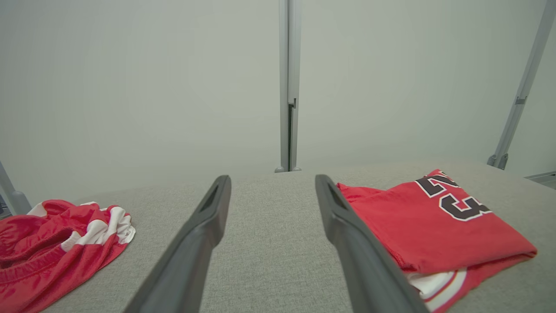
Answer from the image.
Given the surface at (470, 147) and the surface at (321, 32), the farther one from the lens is the surface at (470, 147).
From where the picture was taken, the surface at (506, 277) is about 23.1 centimetres away.
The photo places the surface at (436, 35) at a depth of 72.8 centimetres.
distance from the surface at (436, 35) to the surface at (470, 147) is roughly 53.7 centimetres
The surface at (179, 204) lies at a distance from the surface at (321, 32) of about 66.6 centimetres.
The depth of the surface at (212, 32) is 64.2 centimetres.
